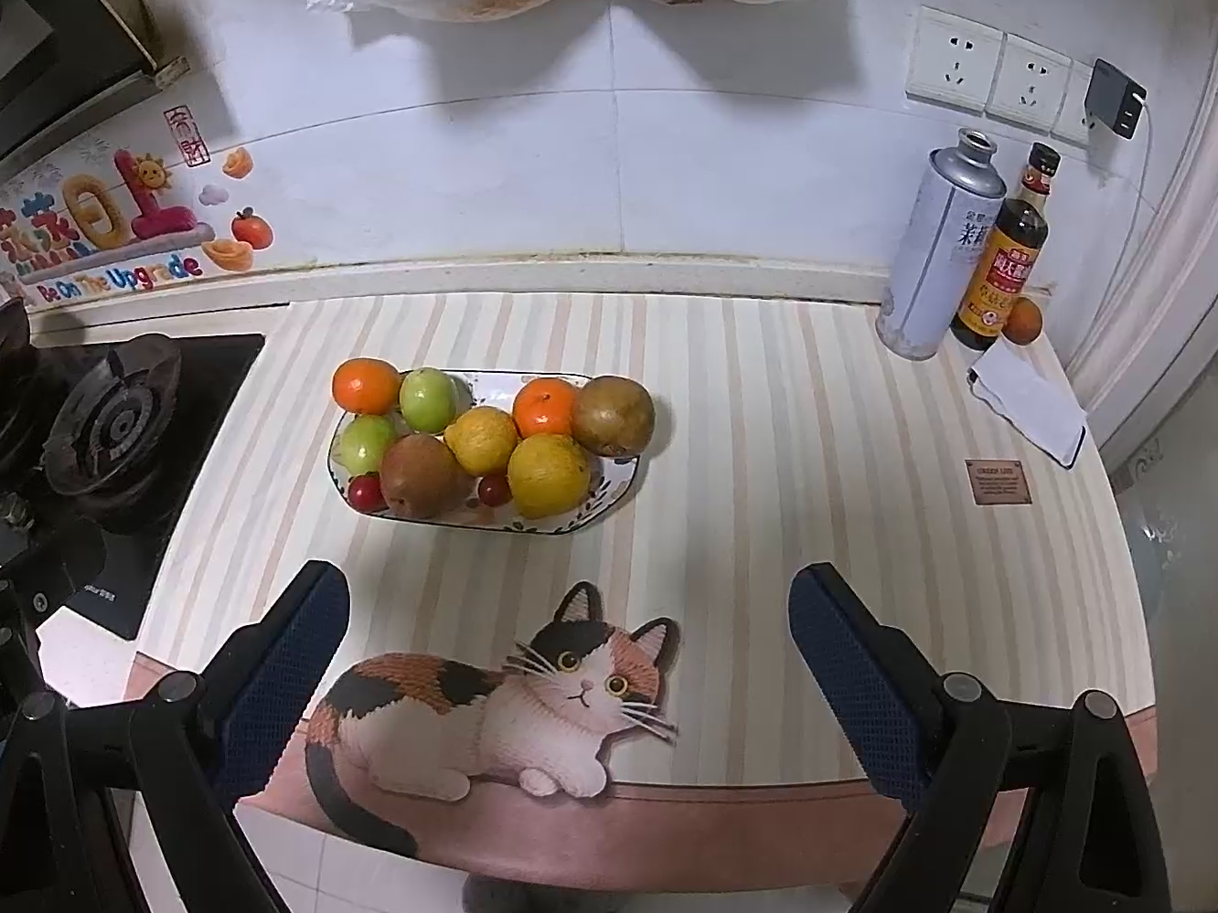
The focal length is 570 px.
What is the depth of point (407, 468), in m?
0.417
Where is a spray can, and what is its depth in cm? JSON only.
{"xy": [959, 198], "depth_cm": 36.7}
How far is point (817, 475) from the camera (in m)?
0.453
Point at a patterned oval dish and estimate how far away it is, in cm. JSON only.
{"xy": [491, 387], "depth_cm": 52.2}
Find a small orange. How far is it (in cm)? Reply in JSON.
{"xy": [365, 384], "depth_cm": 46.9}
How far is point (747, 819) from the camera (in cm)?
29.7
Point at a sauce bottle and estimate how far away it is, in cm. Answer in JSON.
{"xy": [1020, 231], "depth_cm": 39.4}
